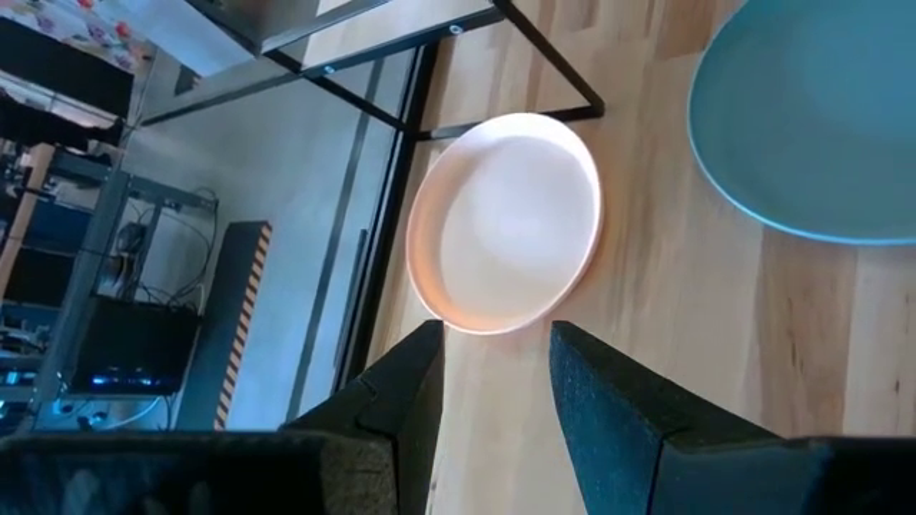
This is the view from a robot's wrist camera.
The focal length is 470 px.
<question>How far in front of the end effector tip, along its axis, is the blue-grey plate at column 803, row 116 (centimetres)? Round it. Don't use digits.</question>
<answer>nineteen centimetres</answer>
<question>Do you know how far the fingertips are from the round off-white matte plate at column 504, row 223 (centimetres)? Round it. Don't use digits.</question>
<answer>twenty-nine centimetres</answer>
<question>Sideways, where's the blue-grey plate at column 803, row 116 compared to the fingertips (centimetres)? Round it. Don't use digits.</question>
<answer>right: twenty centimetres</answer>
